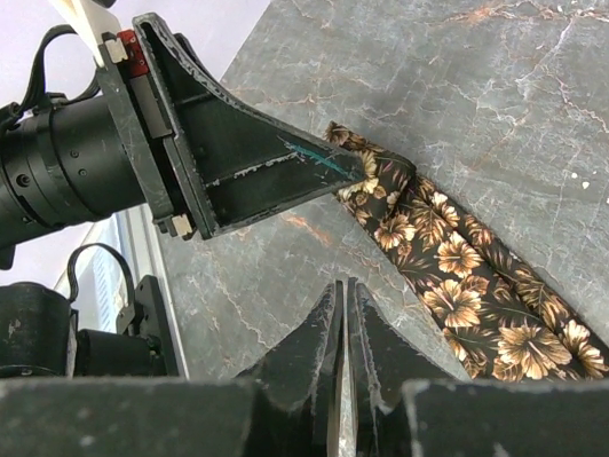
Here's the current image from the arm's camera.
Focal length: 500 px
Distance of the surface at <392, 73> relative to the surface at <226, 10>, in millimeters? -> roughly 300 millimeters
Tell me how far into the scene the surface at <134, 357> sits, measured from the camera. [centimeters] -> That's 41.2 centimeters.
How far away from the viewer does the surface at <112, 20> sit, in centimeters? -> 23.8 centimeters.
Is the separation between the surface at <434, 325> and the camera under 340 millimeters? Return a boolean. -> true
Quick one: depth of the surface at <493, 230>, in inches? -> I'd say 9.3 inches.
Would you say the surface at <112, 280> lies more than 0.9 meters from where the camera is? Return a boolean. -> false
